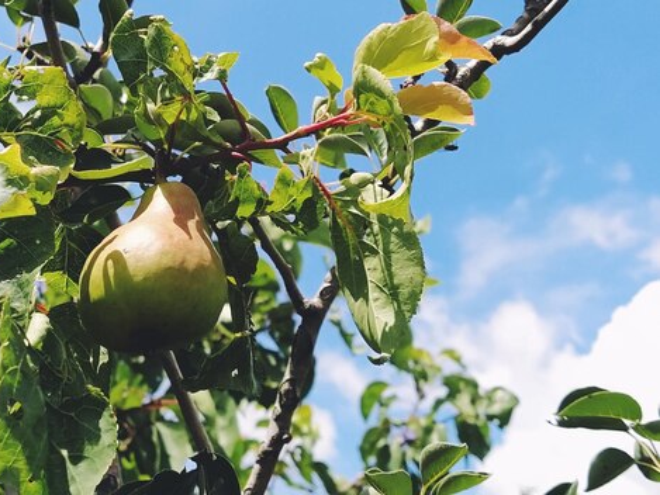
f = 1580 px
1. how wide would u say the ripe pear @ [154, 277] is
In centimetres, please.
7.0 centimeters.
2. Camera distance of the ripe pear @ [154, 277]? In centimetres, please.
77.5 centimeters.
